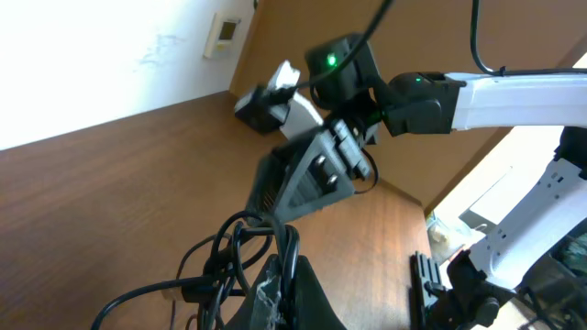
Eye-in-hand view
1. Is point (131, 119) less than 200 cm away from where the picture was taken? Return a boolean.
True
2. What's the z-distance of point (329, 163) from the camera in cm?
About 26.5 cm
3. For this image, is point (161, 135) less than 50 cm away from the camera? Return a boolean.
False
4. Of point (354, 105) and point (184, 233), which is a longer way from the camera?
Point (184, 233)
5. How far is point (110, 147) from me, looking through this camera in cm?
About 56.9 cm
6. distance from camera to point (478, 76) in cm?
About 32.5 cm
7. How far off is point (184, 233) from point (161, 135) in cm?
About 29.3 cm
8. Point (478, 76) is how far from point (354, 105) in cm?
About 13.8 cm
